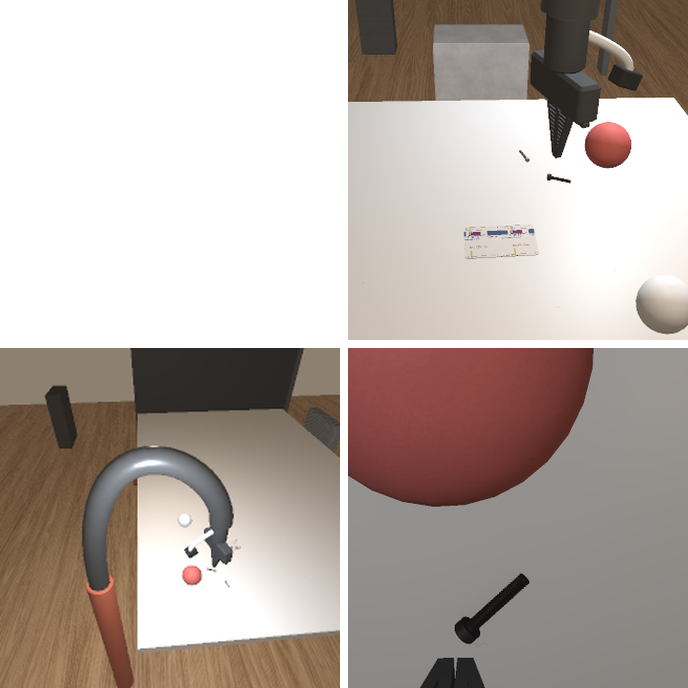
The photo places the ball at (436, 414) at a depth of 6.1 centimetres.
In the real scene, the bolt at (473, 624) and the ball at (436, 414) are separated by 10.2 centimetres, point to point.
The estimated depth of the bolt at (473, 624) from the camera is 14.6 centimetres.
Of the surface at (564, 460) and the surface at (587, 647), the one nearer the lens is the surface at (564, 460).
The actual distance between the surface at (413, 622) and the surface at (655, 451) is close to 10.8 centimetres.
